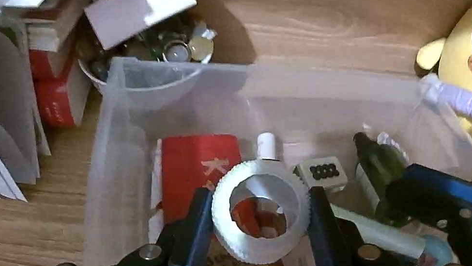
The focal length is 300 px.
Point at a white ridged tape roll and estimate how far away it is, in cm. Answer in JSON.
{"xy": [279, 184], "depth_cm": 11.1}
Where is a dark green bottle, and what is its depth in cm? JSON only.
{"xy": [381, 162], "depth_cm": 20.8}
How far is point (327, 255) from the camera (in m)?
0.08
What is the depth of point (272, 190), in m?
0.11
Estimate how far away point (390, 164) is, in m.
0.20
